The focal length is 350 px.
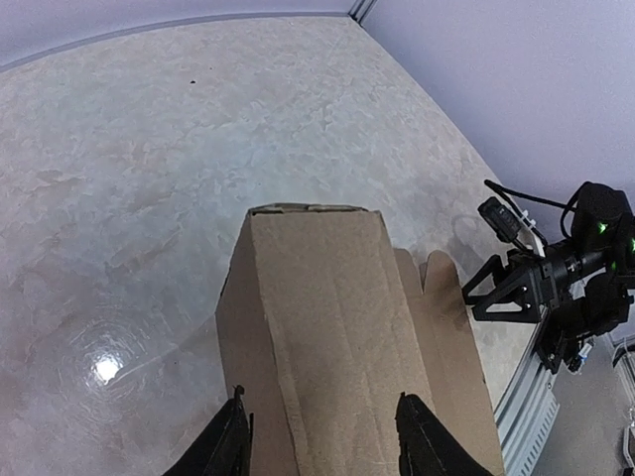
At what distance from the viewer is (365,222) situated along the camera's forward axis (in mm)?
152

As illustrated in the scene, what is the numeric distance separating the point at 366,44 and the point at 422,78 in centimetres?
16.5

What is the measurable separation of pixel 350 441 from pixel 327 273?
0.219 ft

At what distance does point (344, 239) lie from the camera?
0.147 m

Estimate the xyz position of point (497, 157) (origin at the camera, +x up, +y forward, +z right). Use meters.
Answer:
(0.176, 0.678, 0.386)

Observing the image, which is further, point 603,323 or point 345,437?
point 603,323

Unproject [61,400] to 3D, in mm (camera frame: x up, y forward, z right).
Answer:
(-126, 201, -201)

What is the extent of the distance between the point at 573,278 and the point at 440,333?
181mm

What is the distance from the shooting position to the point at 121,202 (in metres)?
0.294

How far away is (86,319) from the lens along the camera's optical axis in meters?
0.238

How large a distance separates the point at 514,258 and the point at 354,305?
31.8 cm

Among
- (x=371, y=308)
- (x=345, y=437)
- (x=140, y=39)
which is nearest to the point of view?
(x=345, y=437)

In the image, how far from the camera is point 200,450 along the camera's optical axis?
0.213ft

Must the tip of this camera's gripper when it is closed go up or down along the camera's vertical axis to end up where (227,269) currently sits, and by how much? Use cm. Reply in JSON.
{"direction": "up", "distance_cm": 2.3}

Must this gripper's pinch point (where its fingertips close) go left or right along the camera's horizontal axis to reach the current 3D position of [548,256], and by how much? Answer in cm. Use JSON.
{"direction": "right", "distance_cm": 26.0}

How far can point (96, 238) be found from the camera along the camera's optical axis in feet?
0.885

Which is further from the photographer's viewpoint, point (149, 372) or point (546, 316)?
point (546, 316)

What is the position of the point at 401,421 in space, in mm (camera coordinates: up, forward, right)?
(-52, 89, 24)

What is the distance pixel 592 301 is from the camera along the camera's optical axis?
1.407 feet

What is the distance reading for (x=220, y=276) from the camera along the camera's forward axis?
0.309m

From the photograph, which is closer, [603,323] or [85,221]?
[85,221]

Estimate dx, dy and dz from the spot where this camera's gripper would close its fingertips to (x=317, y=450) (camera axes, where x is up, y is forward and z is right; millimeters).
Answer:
(-26, 16, -2)

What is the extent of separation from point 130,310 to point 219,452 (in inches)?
9.26

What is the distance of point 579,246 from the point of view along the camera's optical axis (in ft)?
1.101

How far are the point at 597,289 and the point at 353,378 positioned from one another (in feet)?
1.709

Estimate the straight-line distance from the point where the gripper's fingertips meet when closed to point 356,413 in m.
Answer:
0.033

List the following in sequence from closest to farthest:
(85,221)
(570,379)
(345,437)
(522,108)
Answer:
(345,437)
(85,221)
(570,379)
(522,108)
